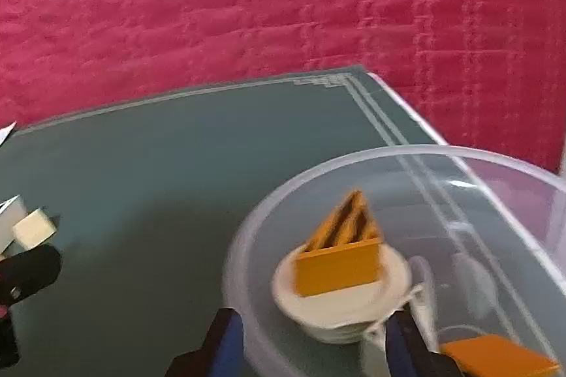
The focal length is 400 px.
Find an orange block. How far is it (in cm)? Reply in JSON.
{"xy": [341, 254], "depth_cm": 18.0}
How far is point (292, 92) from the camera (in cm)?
54.0
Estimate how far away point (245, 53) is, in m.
0.641
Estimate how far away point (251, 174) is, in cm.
35.2
